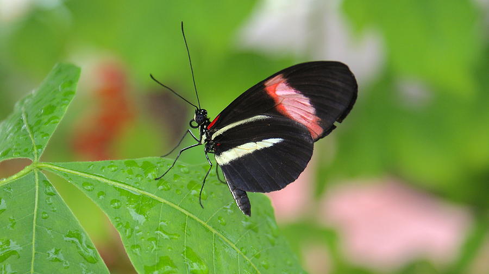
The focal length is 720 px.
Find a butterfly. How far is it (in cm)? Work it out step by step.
Location: (273, 126)
Edge pixels: (157, 178), (351, 74)
Apparent span = √((351 - 157)² + (178 - 74)²) = 220 px
Real span ≈ 5.2 cm
Distance = focal length · real span / apparent span = 720 · 5.2 / 220 = 17.0 cm
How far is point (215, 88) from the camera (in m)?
0.259
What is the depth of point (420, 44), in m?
0.223
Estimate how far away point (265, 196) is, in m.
0.163
